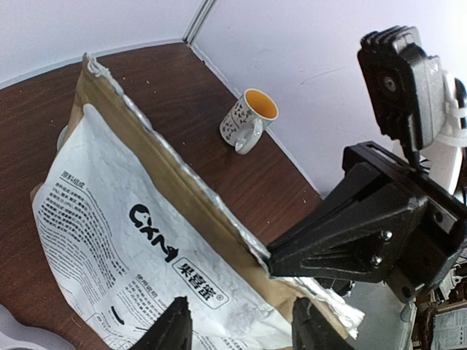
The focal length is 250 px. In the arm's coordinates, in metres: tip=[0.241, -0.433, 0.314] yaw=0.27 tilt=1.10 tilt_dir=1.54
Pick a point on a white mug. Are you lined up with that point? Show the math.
White mug: pixel (245, 134)
Spot straight below the gripper: (138, 314)
Offset right in the picture ≈ 0.135 m
Offset up in the picture ≈ 0.362 m
Picture right, in the arm's axes = (cos(yaw), sin(yaw)) = (cos(0.27), sin(0.27)) = (0.964, 0.267)
Picture up, in the arm's axes = (-sin(yaw), cos(yaw)) = (-0.267, 0.964)
Move = offset right × picture right + offset up × picture up = 0.135 × (0.964, 0.267) + 0.362 × (-0.267, 0.964) = (0.033, 0.385) m
New position = tip + move = (0.241, -0.433) + (0.033, 0.385) = (0.274, -0.048) m
Distance to move = √(0.033² + 0.385²) = 0.386 m
Lined up (within 0.02 m)? 0.386 ≥ 0.02, so no
